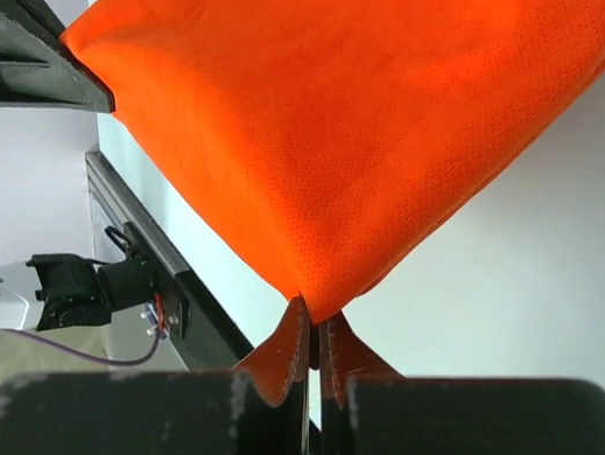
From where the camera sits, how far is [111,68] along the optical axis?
23.4cm

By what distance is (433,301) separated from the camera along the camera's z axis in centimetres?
25.4

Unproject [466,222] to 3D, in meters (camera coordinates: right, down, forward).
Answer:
(0.082, -0.003, 0.225)

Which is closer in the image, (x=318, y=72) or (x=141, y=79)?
(x=318, y=72)

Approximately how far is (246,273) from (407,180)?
12.48 inches

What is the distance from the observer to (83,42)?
9.53 inches

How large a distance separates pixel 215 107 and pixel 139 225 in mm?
488

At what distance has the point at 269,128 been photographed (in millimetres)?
151

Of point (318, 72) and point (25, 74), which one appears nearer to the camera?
point (318, 72)

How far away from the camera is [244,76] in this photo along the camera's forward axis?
16.9cm

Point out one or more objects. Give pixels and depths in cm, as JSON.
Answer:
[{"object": "orange t-shirt", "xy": [373, 116], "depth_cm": 14.3}]

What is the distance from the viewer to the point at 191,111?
0.177m

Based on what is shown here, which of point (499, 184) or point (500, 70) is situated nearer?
point (500, 70)

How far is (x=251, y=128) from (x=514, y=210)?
0.126 m

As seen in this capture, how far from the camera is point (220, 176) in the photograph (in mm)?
168

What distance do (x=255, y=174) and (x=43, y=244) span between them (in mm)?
883

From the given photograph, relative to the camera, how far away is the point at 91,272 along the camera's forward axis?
56.4 cm

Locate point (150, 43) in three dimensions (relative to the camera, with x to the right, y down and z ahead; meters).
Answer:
(-0.066, -0.080, 0.204)
